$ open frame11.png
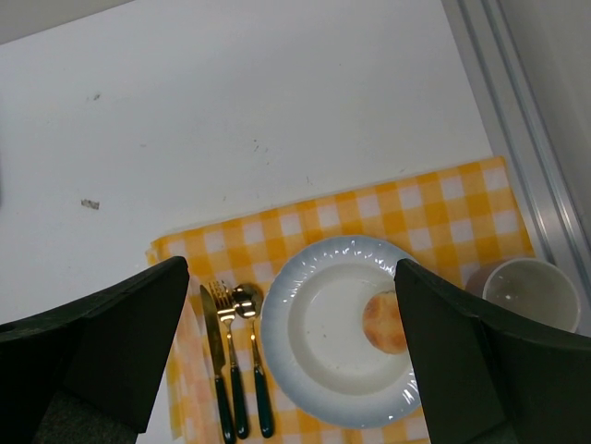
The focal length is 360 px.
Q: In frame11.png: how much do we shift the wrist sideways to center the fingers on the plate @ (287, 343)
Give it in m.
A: 0.013m left
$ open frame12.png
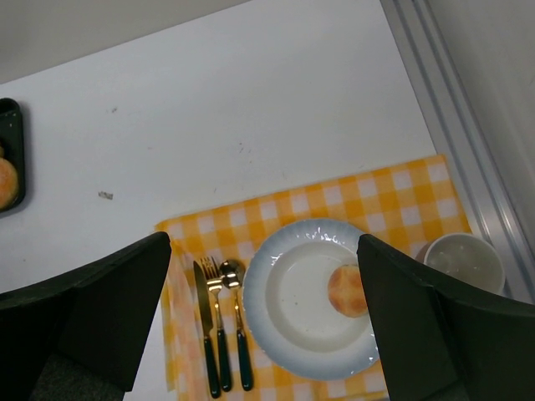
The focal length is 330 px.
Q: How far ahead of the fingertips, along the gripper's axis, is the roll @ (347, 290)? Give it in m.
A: 0.098m
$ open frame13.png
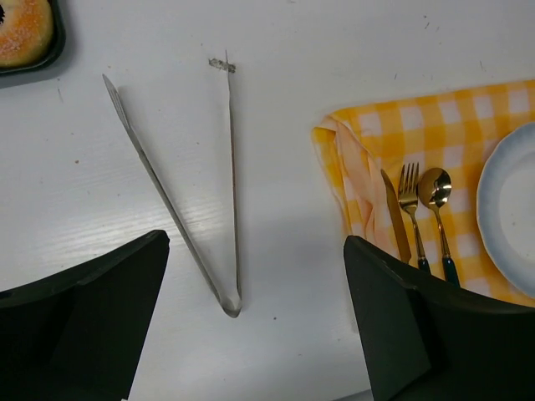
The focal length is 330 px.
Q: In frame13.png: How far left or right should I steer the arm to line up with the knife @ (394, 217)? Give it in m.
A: 0.147m right
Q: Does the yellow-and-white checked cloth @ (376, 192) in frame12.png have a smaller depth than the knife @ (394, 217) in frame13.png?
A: Nope
